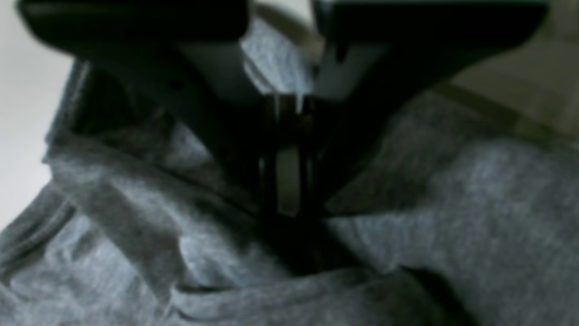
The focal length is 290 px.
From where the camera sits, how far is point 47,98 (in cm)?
19.5

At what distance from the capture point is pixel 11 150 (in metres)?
0.198

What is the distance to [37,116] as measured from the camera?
0.195 m

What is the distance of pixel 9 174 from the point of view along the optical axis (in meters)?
0.195

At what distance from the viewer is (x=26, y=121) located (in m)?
0.198

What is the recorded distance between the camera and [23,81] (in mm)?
207

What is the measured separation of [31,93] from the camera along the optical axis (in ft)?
0.660

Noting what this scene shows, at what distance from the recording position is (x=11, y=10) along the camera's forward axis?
0.228 m
